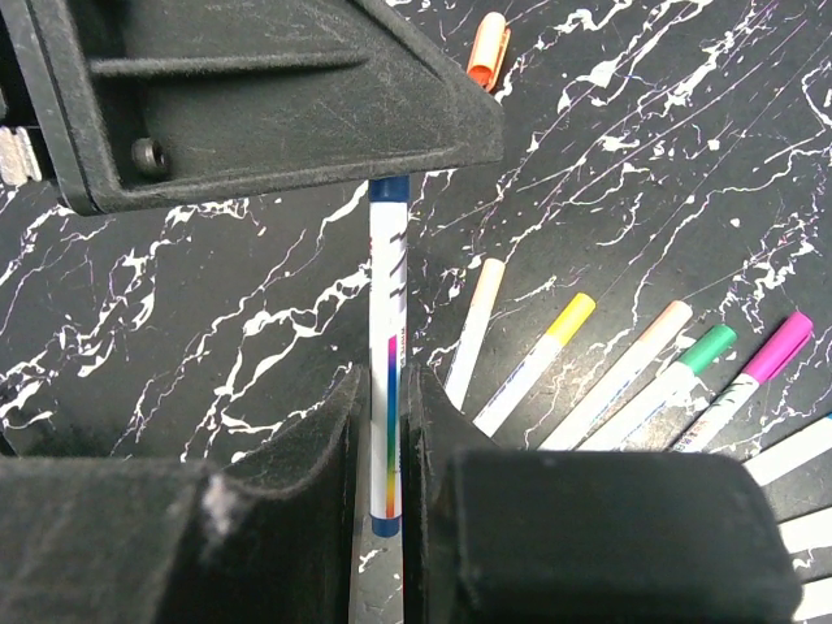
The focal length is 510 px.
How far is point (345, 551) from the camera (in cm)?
7.4
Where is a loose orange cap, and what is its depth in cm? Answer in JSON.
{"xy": [488, 48], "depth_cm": 31.3}
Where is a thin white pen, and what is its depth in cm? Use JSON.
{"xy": [388, 298], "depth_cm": 13.9}
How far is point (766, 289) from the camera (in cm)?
27.3
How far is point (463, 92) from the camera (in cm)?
10.7
